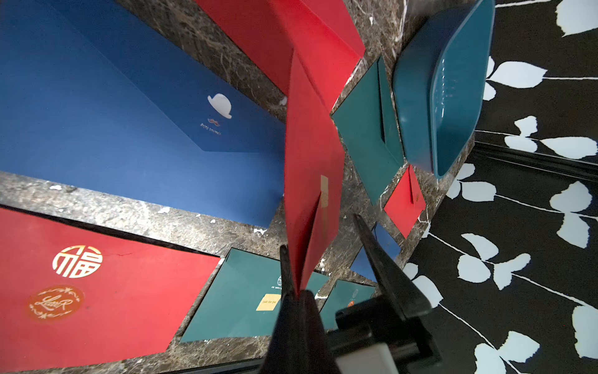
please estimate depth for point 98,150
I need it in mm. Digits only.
140
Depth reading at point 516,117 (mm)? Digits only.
585
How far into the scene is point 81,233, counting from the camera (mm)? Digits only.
148
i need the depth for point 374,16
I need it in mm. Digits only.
252
